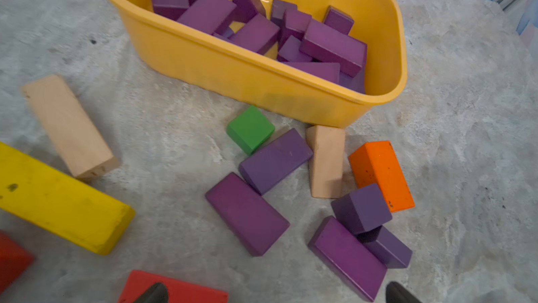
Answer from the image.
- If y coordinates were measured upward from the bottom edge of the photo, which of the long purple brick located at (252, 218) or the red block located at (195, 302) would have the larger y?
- the long purple brick
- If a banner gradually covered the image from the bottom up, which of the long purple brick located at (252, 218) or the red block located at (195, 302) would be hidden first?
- the red block
